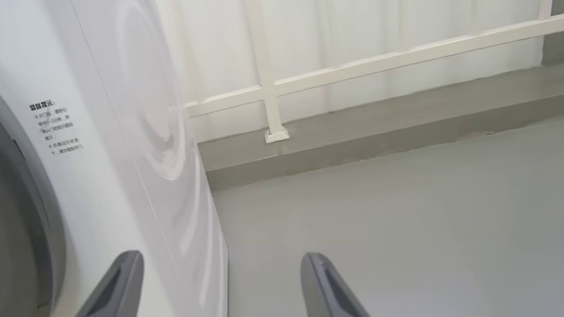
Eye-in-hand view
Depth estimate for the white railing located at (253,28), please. It's about 1061 mm away.
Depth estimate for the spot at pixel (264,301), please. It's about 710 mm away.
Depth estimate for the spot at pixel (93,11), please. It's about 350 mm away.
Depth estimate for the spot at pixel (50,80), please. It's about 285 mm away.
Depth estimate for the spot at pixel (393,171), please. It's about 1049 mm away.
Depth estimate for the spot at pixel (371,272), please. It's about 743 mm away.
